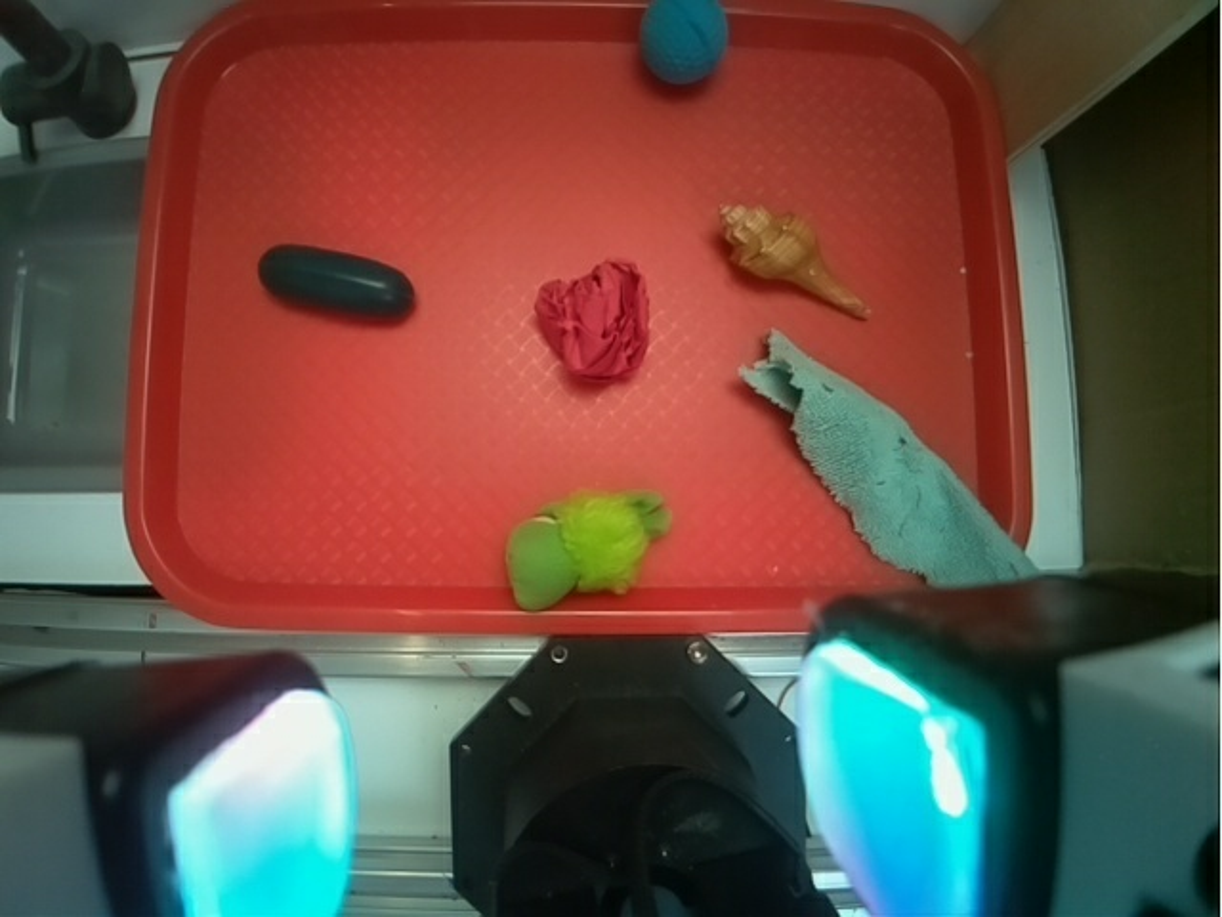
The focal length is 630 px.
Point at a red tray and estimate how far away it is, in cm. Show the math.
Position in the image: (380, 499)
Edge pixels: (136, 317), (1020, 317)
Span in the image = 1020 − 136 = 884 px
Real span ≈ 40.5 cm
Distance from the camera = focal length × real span ÷ span in the image = 630 × 40.5 ÷ 884 = 28.9 cm
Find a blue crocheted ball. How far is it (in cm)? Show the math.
Position in the image: (684, 39)
Edge pixels: (640, 43), (728, 43)
Span in the image = 728 − 640 = 88 px
Real span ≈ 4.1 cm
Distance from the camera = focal length × real span ÷ span in the image = 630 × 4.1 ÷ 88 = 29.4 cm
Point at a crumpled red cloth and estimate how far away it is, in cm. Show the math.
Position in the image: (594, 321)
Edge pixels: (580, 276), (619, 381)
Span in the image = √((619 − 580)² + (381 − 276)²) = 112 px
Real span ≈ 5.0 cm
Distance from the camera = focal length × real span ÷ span in the image = 630 × 5.0 ÷ 112 = 28.1 cm
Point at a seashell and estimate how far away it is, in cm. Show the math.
Position in the image: (787, 256)
Edge pixels: (787, 282), (809, 227)
Span in the image = √((809 − 787)² + (282 − 227)²) = 59 px
Real span ≈ 2.6 cm
Distance from the camera = focal length × real span ÷ span in the image = 630 × 2.6 ÷ 59 = 27.8 cm
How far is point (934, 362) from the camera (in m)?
0.295
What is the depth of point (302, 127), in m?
0.295
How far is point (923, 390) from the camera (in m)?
0.293
